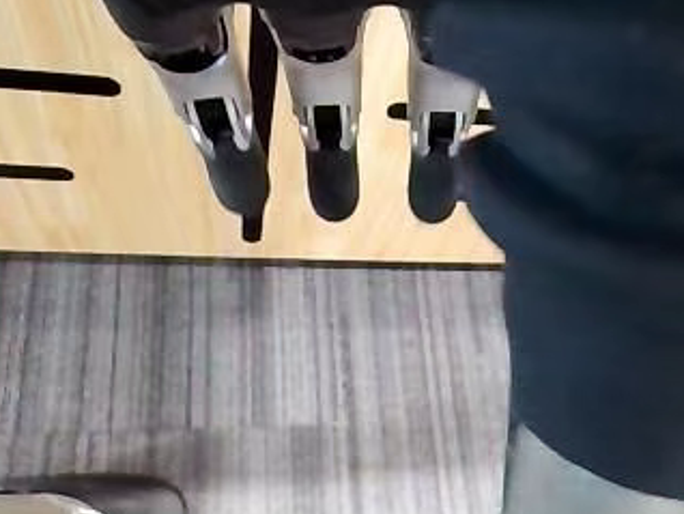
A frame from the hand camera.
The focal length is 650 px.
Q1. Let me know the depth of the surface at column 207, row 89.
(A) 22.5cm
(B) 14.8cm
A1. (B)

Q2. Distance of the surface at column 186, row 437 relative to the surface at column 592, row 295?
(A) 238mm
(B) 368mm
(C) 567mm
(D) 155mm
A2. (C)

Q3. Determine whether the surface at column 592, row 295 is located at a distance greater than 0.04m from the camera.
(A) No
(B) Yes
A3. (B)

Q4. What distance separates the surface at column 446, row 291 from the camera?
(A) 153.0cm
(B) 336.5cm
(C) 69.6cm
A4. (C)

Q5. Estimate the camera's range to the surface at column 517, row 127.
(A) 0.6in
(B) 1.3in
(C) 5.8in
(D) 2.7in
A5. (D)

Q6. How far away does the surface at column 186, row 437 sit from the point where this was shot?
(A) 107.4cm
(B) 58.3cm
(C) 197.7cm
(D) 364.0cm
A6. (B)

